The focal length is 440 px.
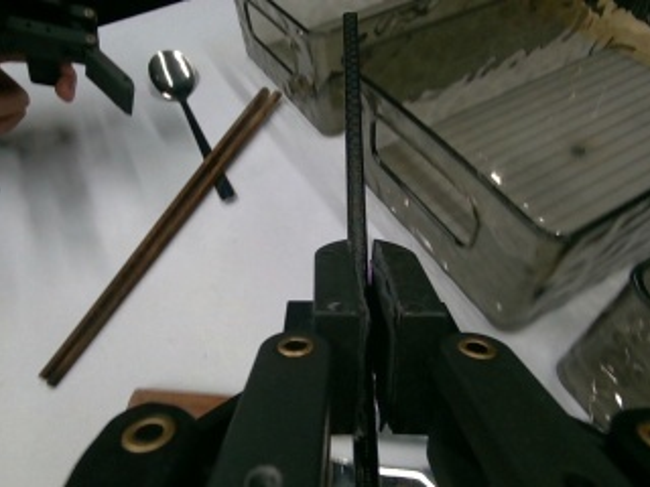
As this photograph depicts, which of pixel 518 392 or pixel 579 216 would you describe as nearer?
pixel 518 392

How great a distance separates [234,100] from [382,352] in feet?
1.045

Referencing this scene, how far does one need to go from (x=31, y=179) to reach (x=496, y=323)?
32.9 cm

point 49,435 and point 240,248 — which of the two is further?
point 240,248

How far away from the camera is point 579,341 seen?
0.573 ft

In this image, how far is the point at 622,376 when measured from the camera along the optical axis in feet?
0.521

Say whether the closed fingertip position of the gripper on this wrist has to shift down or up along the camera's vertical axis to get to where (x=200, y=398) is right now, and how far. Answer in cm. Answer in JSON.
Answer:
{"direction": "down", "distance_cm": 6.3}

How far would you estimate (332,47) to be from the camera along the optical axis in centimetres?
26.1

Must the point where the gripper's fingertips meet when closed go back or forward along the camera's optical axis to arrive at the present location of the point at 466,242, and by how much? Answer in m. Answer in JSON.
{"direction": "forward", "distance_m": 0.092}

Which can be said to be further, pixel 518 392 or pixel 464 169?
pixel 464 169

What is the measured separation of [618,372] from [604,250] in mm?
50

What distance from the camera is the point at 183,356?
0.221 m

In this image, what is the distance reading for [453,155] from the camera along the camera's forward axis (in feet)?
0.600

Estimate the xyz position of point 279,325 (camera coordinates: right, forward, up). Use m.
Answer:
(-0.024, 0.226, -0.042)

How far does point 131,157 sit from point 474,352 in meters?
0.316

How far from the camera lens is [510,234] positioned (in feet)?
0.566

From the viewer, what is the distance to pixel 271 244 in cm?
26.0

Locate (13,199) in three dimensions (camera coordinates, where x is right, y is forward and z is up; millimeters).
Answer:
(-222, 308, 31)

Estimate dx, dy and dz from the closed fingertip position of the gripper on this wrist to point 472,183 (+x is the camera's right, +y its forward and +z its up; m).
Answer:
(0.053, 0.067, 0.031)

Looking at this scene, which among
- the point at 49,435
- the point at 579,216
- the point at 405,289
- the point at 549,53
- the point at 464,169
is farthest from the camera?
the point at 549,53

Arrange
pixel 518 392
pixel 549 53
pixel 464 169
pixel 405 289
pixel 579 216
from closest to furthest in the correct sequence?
pixel 518 392 < pixel 405 289 < pixel 464 169 < pixel 579 216 < pixel 549 53

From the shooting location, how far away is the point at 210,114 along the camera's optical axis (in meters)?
0.347

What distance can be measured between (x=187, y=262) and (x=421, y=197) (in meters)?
0.138

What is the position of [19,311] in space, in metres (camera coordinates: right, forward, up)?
(-0.175, 0.248, -0.039)

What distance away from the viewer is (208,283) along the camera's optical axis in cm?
24.8

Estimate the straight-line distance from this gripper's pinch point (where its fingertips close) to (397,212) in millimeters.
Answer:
151

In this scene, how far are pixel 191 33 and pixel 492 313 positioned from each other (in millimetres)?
391
